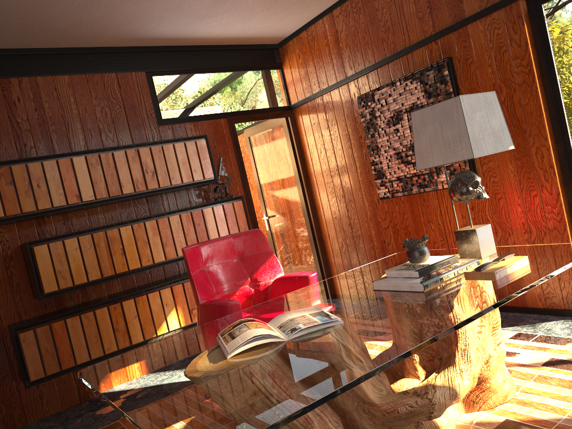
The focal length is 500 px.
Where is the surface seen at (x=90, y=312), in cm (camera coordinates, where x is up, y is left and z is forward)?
(-67, 133, 337)

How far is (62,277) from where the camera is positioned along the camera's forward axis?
3.29 metres

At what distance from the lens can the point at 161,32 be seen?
386 cm

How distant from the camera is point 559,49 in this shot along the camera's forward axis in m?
2.87

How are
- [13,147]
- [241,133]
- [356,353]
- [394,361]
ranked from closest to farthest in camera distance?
[394,361], [356,353], [13,147], [241,133]

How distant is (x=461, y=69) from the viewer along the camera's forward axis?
3.31m

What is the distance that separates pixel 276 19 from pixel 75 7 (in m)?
1.65

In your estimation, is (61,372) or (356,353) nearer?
(356,353)

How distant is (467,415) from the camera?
2155mm

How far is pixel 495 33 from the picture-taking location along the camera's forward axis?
3.07 metres

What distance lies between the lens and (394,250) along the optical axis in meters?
4.15

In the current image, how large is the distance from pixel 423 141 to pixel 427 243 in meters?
1.73

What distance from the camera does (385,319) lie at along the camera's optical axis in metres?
1.67

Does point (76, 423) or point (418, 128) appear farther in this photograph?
point (76, 423)

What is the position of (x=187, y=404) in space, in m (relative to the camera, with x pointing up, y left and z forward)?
(-0.51, 0.26, 1.32)

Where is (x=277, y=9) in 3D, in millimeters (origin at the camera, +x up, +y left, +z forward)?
(1633, 64, 3941)

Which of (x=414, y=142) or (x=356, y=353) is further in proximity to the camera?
(x=414, y=142)

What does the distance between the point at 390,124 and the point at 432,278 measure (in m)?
2.12

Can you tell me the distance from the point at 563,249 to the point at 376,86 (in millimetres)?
2246

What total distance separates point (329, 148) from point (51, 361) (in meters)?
2.81

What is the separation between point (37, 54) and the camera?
3626 millimetres

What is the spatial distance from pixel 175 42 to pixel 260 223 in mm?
2361

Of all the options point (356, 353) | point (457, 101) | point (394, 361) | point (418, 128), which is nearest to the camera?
point (394, 361)
